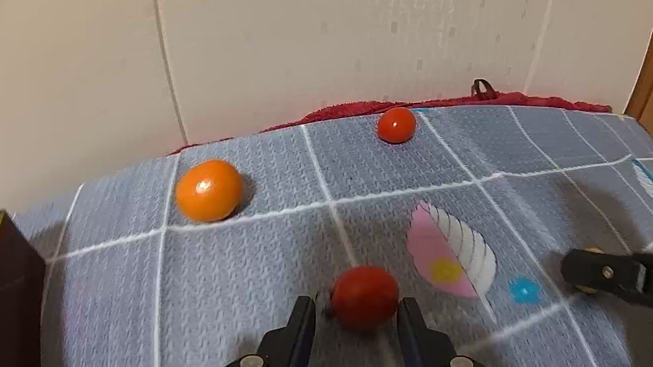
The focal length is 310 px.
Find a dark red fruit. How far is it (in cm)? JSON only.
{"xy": [366, 297], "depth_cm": 11.8}
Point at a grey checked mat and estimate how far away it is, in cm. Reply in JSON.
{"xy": [237, 276], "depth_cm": 14.6}
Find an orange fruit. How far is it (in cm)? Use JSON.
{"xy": [208, 190], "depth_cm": 15.2}
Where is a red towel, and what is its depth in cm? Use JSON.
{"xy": [456, 103], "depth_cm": 28.6}
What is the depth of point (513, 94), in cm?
30.5
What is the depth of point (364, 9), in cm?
21.1
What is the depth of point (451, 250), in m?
0.165
